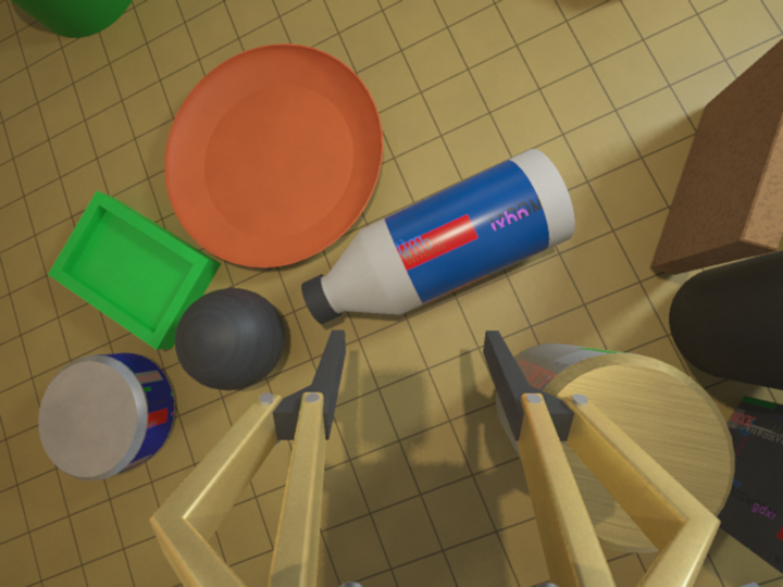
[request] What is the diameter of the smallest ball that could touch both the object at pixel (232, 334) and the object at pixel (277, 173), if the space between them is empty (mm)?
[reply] approximately 20 mm
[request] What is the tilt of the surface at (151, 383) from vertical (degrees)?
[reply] approximately 0°
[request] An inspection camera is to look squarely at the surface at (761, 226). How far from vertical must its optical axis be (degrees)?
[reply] approximately 0°
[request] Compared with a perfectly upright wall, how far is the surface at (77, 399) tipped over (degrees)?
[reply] approximately 90°
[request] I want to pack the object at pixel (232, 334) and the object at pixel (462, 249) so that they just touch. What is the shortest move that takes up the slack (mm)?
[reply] approximately 25 mm
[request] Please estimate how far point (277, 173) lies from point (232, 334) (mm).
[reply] approximately 135 mm
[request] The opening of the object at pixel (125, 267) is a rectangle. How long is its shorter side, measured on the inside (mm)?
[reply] approximately 59 mm
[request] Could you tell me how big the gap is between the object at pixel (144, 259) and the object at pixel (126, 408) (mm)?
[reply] approximately 14 mm
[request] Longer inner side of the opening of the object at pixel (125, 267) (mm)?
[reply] approximately 96 mm
